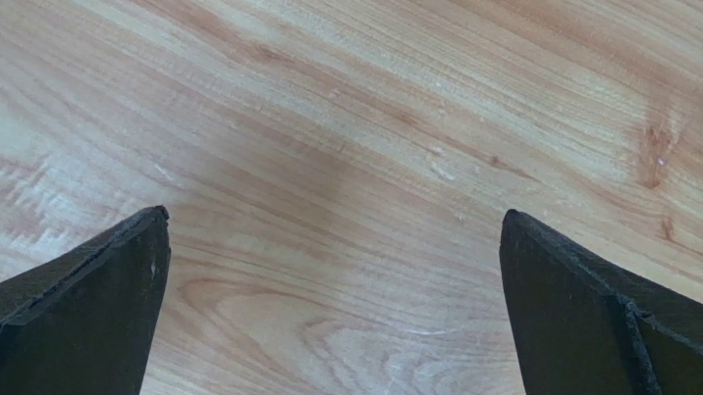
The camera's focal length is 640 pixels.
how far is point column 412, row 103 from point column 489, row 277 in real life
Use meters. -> 0.070 meters
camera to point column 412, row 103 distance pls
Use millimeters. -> 232 millimeters
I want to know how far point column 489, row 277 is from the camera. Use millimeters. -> 237 millimeters
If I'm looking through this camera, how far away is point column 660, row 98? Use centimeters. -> 25.3 centimeters
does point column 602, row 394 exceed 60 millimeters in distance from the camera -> yes
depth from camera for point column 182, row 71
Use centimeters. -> 21.4 centimeters
